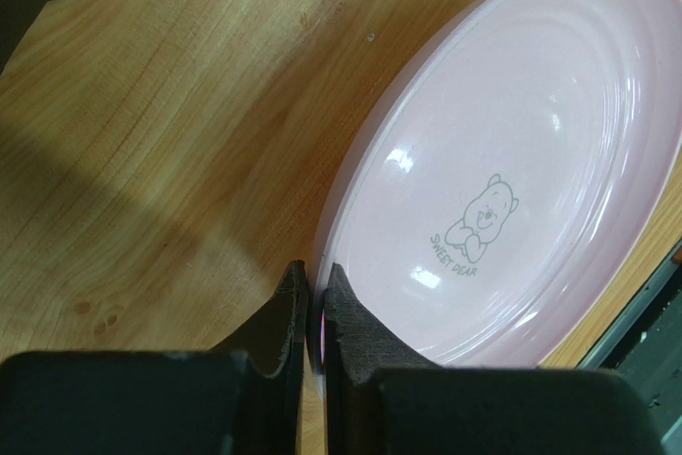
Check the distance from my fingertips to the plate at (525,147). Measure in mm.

103

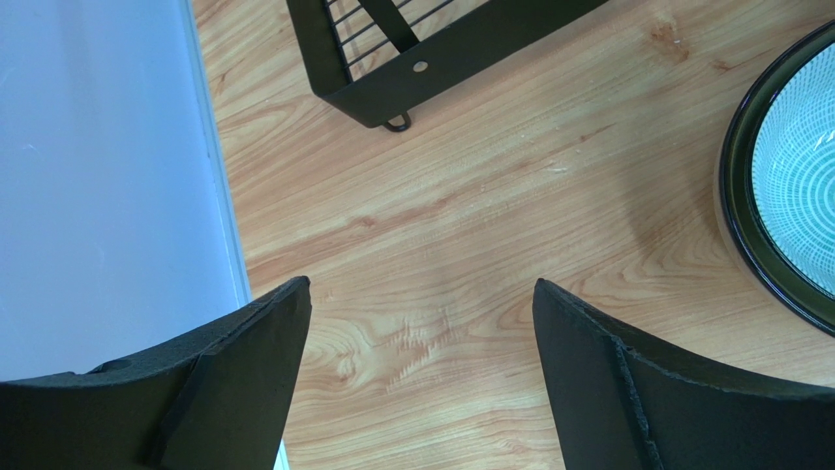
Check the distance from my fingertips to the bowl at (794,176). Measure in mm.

155

